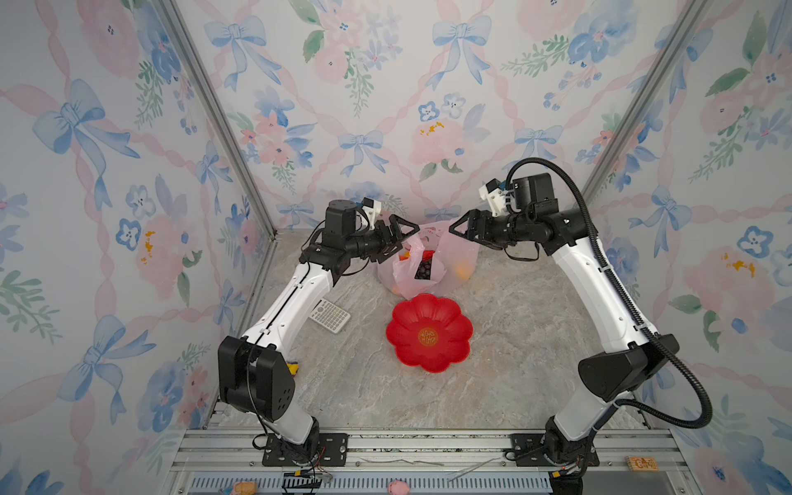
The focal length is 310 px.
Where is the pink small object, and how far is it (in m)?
(397, 486), 0.693 m
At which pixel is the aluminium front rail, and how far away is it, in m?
(639, 460), 0.734 m
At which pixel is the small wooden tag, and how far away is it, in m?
(638, 463), 0.732 m
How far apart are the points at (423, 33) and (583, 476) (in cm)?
114.3
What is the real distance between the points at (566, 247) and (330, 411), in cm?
69.1
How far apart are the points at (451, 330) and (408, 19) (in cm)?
84.7
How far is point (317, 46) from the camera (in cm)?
80.1
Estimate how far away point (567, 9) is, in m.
0.74
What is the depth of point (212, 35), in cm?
76.9
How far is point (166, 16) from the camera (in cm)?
70.9
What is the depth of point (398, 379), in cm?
87.4
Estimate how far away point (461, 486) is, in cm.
71.2
